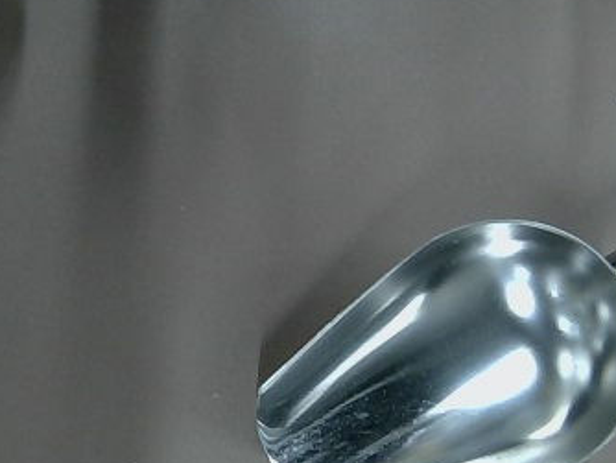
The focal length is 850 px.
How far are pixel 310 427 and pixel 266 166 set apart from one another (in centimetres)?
10.6

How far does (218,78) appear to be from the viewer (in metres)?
0.350

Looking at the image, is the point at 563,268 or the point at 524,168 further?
the point at 524,168

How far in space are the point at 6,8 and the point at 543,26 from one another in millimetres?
219

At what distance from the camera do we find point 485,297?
32.6cm

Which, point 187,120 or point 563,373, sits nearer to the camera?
point 563,373

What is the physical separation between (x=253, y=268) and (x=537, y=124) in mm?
130

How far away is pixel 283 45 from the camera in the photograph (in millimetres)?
353

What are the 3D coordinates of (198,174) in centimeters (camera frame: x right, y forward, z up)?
(-4.5, 34.7, 2.3)

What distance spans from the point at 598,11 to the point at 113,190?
21.1 centimetres

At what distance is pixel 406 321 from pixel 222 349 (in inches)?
2.97

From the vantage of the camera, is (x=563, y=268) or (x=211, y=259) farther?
(x=211, y=259)

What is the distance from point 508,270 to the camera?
0.324 meters

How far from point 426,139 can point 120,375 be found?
157mm

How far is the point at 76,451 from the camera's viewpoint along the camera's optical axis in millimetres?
336

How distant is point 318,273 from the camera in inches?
13.69

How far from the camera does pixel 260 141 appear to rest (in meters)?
0.349

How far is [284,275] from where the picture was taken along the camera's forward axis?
34.7 cm

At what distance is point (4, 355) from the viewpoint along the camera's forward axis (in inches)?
13.25

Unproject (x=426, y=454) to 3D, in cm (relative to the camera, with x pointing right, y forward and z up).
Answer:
(4.6, 32.7, -8.6)

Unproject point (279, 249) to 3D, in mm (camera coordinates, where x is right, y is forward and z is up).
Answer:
(-12, 347, -8)
